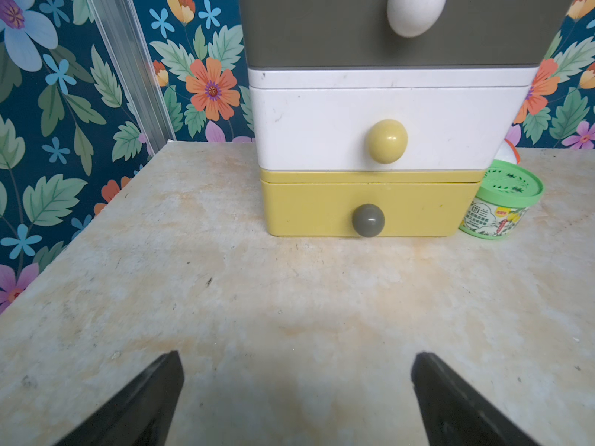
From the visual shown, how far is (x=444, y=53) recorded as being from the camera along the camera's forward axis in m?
0.160

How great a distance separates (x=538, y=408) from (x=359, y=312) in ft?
0.399

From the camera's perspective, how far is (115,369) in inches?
6.99

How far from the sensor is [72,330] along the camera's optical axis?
0.655ft

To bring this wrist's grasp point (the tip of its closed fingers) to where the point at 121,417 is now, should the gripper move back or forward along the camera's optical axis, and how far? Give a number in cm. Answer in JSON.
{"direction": "back", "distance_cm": 2.8}

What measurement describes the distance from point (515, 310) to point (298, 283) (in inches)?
7.20

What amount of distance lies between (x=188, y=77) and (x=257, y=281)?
0.385 metres

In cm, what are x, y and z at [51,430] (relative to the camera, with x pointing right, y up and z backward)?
(-15.1, -12.0, -15.4)

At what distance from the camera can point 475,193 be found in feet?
0.733

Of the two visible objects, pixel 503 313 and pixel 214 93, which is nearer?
pixel 503 313

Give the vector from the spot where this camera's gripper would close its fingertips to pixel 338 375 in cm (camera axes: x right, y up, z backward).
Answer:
(2.7, -4.8, -7.7)

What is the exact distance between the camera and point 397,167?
0.207 meters

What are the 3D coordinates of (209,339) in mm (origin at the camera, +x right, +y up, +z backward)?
(-68, -84, -192)

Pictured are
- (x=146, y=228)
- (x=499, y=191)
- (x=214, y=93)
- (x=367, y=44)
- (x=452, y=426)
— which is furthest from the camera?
(x=214, y=93)

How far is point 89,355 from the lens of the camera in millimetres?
185

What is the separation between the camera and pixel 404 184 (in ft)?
0.710

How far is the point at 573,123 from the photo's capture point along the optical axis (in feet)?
1.297

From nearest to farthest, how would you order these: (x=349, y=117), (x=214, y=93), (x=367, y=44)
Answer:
(x=367, y=44) < (x=349, y=117) < (x=214, y=93)

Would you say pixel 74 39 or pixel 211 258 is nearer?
pixel 211 258

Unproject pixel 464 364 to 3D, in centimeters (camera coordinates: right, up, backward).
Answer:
(11.9, -9.5, -17.5)

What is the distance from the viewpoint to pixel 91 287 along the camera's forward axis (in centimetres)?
22.9

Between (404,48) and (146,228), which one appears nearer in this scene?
(404,48)

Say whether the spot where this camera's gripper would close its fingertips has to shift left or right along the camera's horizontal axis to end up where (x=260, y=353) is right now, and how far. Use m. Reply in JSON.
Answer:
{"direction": "left", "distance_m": 0.029}

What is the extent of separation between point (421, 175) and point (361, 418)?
0.176 m

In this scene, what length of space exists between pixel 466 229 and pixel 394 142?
0.154m

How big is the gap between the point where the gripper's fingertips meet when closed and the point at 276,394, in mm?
90

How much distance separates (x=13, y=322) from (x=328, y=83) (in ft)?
1.003
